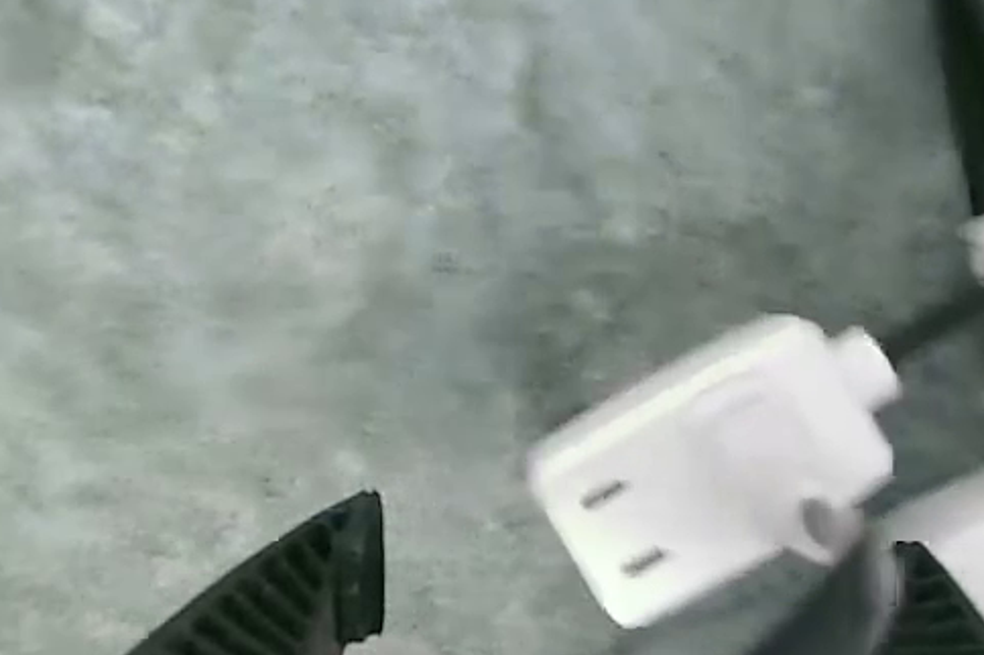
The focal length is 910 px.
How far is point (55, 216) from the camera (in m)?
0.152
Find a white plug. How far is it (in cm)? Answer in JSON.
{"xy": [673, 489], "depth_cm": 13.9}
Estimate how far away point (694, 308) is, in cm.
15.4
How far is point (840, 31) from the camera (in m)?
0.147
